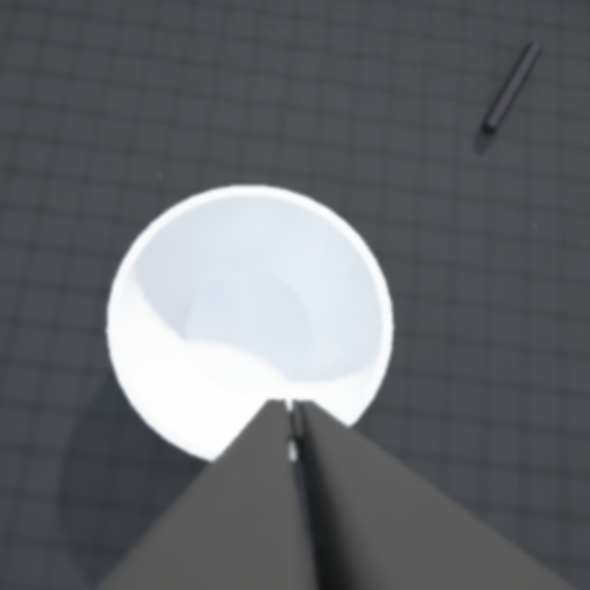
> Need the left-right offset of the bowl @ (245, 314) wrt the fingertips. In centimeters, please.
left 1.0 centimeters
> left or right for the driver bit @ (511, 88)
right
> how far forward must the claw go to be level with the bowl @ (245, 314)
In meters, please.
0.092 meters
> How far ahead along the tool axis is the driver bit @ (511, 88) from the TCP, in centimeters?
15.4 centimeters
